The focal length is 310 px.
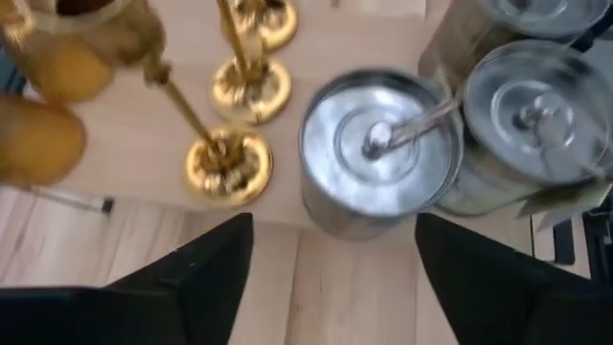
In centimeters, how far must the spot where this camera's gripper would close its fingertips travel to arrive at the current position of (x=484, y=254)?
4.9

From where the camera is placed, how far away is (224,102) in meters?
0.240

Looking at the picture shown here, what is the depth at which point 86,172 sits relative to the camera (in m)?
0.232

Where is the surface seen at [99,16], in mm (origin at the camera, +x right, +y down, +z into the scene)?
(-59, -45, 86)

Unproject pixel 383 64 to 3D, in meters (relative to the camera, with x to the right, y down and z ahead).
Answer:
(0.063, -0.094, 0.262)

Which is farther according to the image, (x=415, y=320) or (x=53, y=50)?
(x=415, y=320)

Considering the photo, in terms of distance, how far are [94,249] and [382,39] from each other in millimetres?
384

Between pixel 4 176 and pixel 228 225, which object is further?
pixel 4 176

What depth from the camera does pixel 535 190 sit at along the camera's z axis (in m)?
0.151

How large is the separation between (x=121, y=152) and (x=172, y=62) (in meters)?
0.087

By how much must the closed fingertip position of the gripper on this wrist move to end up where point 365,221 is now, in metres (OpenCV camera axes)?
(0.017, 0.003, 0.038)

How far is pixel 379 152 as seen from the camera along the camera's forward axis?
0.472 ft

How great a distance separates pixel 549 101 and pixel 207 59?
240mm

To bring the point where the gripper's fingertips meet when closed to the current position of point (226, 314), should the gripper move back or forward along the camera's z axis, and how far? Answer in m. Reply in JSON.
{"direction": "back", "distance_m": 0.027}

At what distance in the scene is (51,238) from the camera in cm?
35.9

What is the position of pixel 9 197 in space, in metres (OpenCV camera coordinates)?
(-0.364, 0.027, 0.372)

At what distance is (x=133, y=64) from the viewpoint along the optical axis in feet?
0.347

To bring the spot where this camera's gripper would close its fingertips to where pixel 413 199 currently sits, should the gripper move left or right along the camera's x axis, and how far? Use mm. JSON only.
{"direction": "right", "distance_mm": 37}

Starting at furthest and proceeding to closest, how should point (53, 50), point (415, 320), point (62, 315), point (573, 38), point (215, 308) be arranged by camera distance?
1. point (415, 320)
2. point (53, 50)
3. point (573, 38)
4. point (215, 308)
5. point (62, 315)

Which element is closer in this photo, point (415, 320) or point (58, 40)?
point (58, 40)

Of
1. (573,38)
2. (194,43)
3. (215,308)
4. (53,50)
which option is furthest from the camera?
(194,43)

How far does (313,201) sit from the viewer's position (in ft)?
0.562

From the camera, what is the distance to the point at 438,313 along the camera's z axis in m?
0.340

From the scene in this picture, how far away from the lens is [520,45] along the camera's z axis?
0.158 meters

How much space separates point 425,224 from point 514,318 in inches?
1.52

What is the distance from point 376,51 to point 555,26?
127 millimetres

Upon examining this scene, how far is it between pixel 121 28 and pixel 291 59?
0.603 feet
